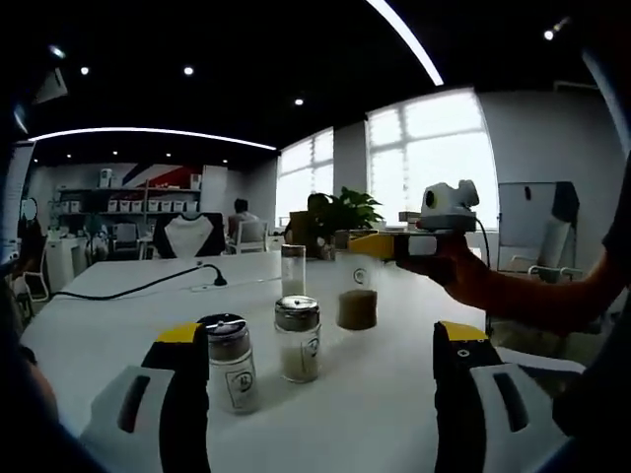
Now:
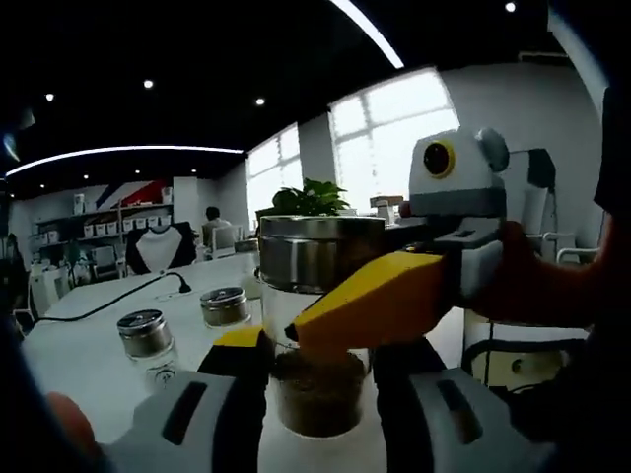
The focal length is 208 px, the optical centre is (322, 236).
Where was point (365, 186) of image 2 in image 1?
[395, 200]
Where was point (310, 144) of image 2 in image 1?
[344, 150]
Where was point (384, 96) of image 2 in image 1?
[421, 111]
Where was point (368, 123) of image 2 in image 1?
[403, 136]
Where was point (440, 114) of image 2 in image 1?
[473, 136]
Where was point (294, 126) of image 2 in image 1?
[329, 130]
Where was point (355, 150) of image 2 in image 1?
[388, 161]
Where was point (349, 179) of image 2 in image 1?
[380, 190]
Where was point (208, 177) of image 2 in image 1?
[239, 170]
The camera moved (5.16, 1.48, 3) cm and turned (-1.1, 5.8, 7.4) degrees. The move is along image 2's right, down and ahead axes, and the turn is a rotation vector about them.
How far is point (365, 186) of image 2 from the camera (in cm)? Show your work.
Same point in image 1: (395, 200)
Lens distortion: small
With the camera's turn undone = (395, 200) rotated by (1.1, -5.8, -7.4) degrees = (367, 189)
Disparity in y = 189 - 186 = 3 px, too small to triangulate
Depth by eye ≈ 257.1 cm
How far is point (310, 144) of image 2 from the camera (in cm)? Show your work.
Same point in image 1: (344, 150)
Lens distortion: too large to triangulate
Depth by eye ≈ 296.6 cm
